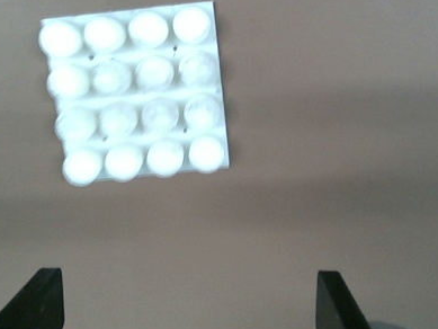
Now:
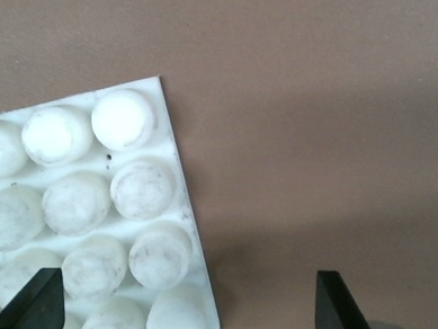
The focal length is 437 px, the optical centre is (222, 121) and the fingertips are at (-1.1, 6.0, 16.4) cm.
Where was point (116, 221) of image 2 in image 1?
[179, 87]
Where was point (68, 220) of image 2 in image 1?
[151, 81]
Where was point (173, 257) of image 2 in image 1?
[212, 111]
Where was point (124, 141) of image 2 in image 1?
[193, 37]
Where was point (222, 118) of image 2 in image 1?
[248, 33]
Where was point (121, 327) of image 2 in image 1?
[174, 150]
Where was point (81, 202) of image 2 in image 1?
[161, 70]
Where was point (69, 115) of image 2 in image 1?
[160, 17]
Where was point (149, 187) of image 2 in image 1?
[203, 66]
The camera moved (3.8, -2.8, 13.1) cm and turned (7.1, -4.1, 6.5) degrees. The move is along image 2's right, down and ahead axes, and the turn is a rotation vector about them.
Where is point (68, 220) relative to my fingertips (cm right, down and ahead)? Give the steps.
Same point in image 1: (151, 81)
Lens distortion: small
Without the rotation = (151, 81) rotated by (-7.1, 4.1, -6.5) degrees = (182, 142)
Disparity in x = 182 - 68 = 114 px
Pixels from centre = 182 - 222 = -40 px
Depth = (focal length × move right - pixels from centre × move ahead) / disparity = (437 × 3.8 - (-40) × 13.1) / 114 = (1660.6 - (-524)) / 114 = 2184.6 / 114 = 19.2 cm
Right of the camera = (x - centre x) × depth / focal length = (68 - 222) × 19.2 / 437 = -6.8 cm
Down from the camera = (y - centre y) × depth / focal length = (220 - 121) × 19.2 / 437 = 4.3 cm
From the fingertips = (right, down, depth) - fingertips = (-6.8, 4.3, 19.2) - (-1.1, 6.0, 16.4) = (-5.7, -1.7, 2.8) cm
Would the fingertips close on that exact spot? no
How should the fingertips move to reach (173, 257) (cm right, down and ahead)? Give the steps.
Same point in image 1: (212, 111)
Lens distortion: small
Without the rotation = (212, 111) rotated by (-7.1, 4.1, -6.5) degrees = (245, 165)
Disparity in y = 165 - 257 = -92 px
Pixels from centre = 165 - 121 = 44 px
Depth = (focal length × move down - pixels from centre × move ahead) / disparity = (437 × (-2.8) - 44 × 13.1) / (-92) = (-1223.6 - 576.4) / (-92) = -1800 / (-92) = 19.6 cm
Right of the camera = (x - centre x) × depth / focal length = (173 - 222) × 19.6 / 437 = -2.2 cm
Down from the camera = (y - centre y) × depth / focal length = (257 - 121) × 19.6 / 437 = 6.1 cm
From the fingertips = (right, down, depth) - fingertips = (-2.2, 6.1, 19.6) - (-1.1, 6.0, 16.4) = (-1.1, 0.1, 3.2) cm
Would the fingertips close on that exact spot? no
